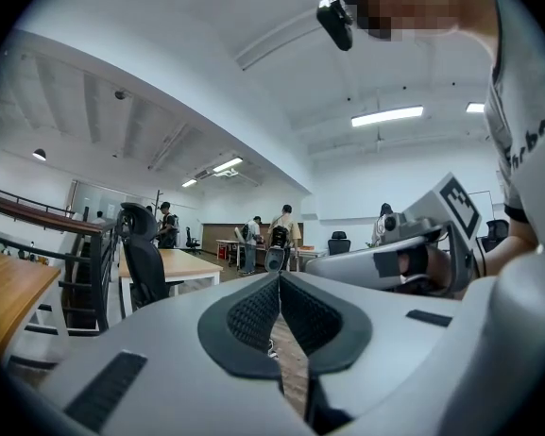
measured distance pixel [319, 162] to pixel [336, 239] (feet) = 6.7
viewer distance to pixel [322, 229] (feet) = 11.1
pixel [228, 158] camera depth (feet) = 12.4
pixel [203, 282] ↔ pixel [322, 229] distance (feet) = 9.5
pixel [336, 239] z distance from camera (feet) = 10.2
